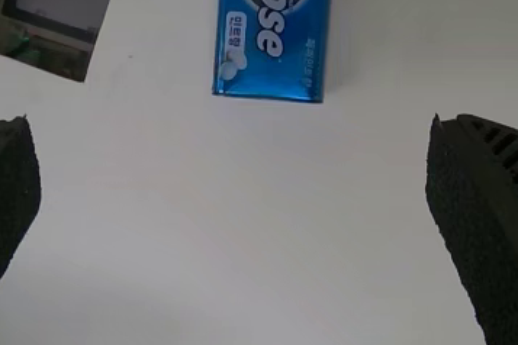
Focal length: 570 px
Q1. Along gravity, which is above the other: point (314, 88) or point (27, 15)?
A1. Point (314, 88) is higher.

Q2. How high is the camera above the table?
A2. The camera is at 22.0 cm.

